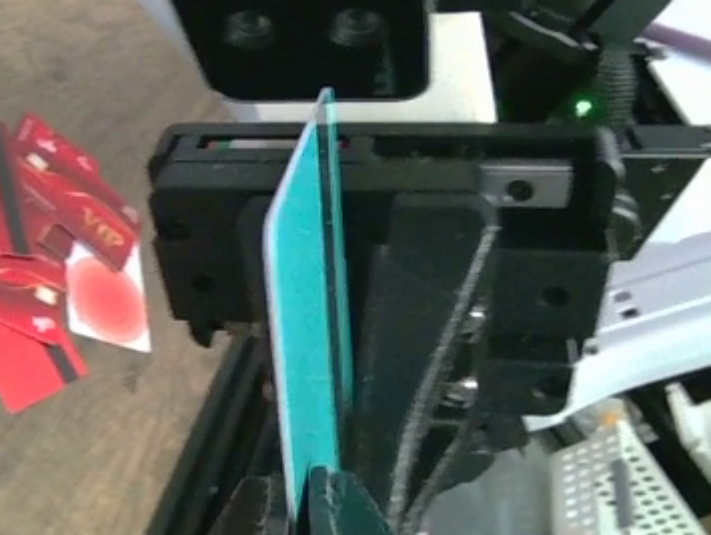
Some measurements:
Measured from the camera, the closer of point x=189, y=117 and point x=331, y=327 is point x=331, y=327.
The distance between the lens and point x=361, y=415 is 13.2 centimetres.
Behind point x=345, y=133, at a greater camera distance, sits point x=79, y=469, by 18.9 centimetres.
